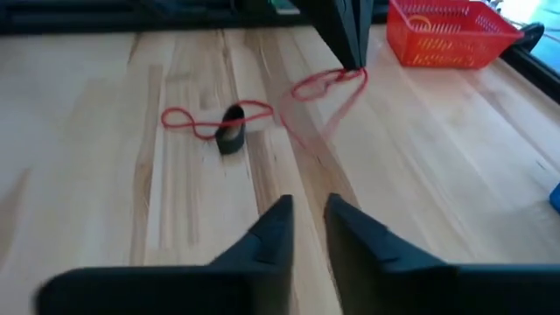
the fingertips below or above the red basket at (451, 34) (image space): below
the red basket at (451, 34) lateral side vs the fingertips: right
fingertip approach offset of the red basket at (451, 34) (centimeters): 29.1
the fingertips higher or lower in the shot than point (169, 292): higher
